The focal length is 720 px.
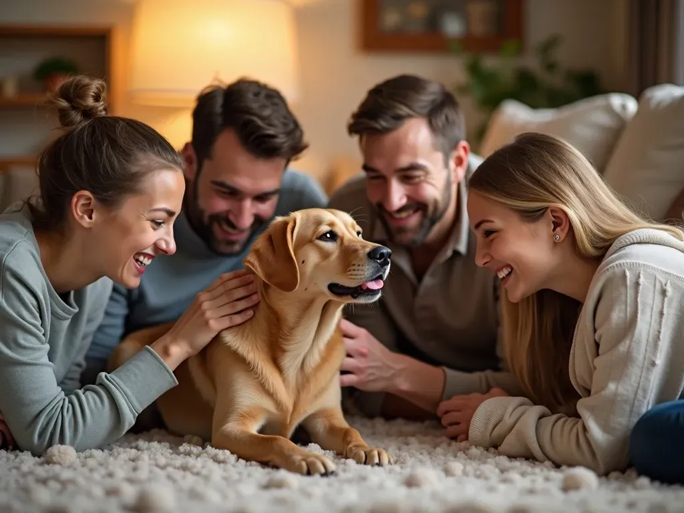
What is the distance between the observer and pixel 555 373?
1953 millimetres

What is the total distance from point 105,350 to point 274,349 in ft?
2.30

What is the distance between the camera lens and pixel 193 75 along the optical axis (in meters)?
3.59

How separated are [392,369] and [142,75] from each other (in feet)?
7.35

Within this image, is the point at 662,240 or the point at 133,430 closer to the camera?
the point at 662,240

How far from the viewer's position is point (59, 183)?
1.77 m

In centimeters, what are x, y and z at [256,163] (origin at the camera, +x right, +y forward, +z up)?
(-27, 225, 29)

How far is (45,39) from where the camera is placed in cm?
435

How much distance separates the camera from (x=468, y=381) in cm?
215

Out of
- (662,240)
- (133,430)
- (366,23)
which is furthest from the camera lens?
(366,23)

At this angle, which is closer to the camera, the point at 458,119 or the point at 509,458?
the point at 509,458

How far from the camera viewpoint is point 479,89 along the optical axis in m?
4.15

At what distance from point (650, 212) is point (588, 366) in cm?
78

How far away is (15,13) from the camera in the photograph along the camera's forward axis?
4.28 m

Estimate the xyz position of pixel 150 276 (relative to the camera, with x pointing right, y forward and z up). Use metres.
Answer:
(-0.63, 2.39, -0.07)

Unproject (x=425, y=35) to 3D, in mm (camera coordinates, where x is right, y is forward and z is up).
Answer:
(505, 4344, 1329)

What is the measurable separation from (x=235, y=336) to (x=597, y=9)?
3518 mm

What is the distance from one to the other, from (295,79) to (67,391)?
2283mm

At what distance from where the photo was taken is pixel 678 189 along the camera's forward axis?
7.23 feet

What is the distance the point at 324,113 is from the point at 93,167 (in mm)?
2818

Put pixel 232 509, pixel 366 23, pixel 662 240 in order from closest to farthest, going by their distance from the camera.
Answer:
pixel 232 509 → pixel 662 240 → pixel 366 23

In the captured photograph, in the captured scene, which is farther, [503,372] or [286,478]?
[503,372]

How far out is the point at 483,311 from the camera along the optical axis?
236cm
